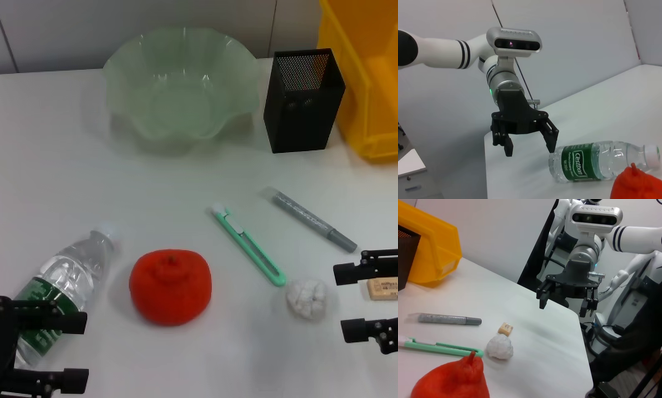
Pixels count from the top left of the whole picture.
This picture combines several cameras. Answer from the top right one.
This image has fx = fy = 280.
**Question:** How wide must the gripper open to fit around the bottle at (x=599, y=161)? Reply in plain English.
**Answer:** Close to 6.2 cm.

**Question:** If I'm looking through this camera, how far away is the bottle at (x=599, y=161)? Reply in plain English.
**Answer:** Approximately 43.3 cm.

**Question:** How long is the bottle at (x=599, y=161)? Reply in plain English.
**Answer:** Looks like 17.7 cm.

